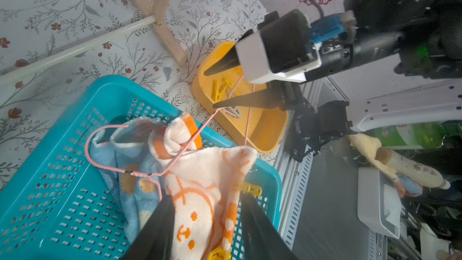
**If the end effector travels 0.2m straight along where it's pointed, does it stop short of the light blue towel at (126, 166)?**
Nope

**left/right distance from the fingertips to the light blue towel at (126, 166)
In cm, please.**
12.8cm left or so.

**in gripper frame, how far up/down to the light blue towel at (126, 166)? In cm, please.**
Move 10.6cm down.

